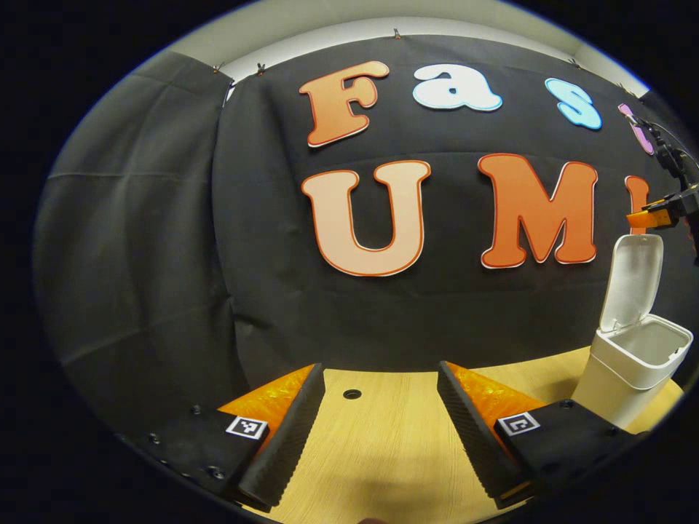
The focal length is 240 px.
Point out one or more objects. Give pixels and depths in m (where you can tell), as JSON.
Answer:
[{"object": "bin", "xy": [628, 371]}, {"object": "table", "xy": [377, 444], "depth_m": 0.370}]

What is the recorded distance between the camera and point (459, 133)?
33.4 cm

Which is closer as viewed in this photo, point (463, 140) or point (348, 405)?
point (463, 140)

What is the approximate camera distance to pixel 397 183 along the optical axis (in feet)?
1.27

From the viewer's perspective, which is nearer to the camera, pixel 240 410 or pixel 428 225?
pixel 240 410

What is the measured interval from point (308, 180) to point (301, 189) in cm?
2.9

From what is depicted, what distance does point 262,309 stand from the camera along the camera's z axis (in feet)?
1.66

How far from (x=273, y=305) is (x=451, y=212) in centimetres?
43.0

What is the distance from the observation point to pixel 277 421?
0.07 m

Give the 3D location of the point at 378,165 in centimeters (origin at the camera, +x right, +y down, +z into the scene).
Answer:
(4.8, -20.2, 39.3)

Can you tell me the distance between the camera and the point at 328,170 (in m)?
0.43

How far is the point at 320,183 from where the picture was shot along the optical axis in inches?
17.16

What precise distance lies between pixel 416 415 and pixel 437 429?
0.235ft

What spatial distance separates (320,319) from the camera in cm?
50.0

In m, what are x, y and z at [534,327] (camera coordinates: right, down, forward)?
(0.386, 0.157, 0.360)

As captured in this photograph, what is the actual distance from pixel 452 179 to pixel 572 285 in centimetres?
36.8

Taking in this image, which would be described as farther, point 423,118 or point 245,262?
point 245,262

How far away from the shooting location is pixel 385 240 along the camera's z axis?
0.42 metres
